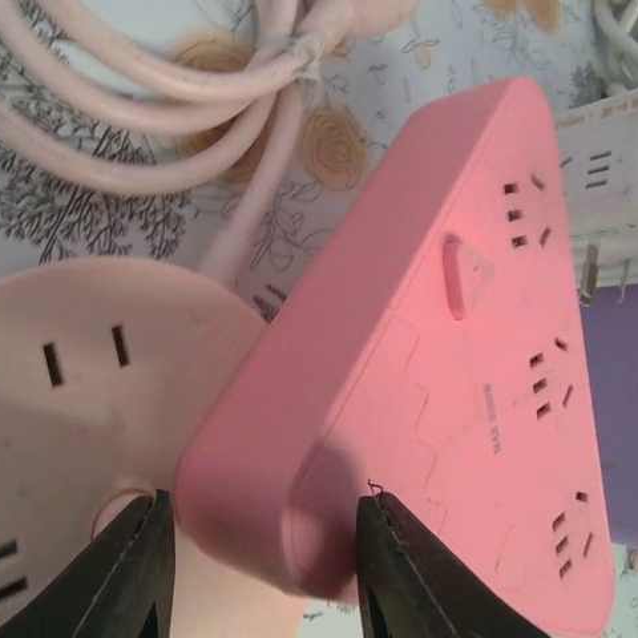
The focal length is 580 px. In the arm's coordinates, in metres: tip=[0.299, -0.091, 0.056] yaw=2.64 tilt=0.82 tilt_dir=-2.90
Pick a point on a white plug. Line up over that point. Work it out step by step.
White plug: pixel (636, 152)
Going straight down, the gripper lands at: (263, 525)
Gap right in the picture ≈ 0.173 m
Gap up in the picture ≈ 0.101 m
Picture right, in the arm's axes = (cos(yaw), sin(yaw)) = (cos(2.64), sin(2.64)) = (-0.877, 0.481)
Picture up, in the arm's axes = (-sin(yaw), cos(yaw)) = (-0.481, -0.877)
Move = gap right × picture right + gap up × picture up = 0.173 × (-0.877, 0.481) + 0.101 × (-0.481, -0.877) = (-0.200, -0.005) m
Goal = tip + move = (0.299, -0.091) + (-0.200, -0.005) = (0.099, -0.096) m
Distance to move = √((-0.200)² + (-0.005)²) = 0.200 m
Lined up before the move (within 0.02 m)? 0.200 ≥ 0.02, so no
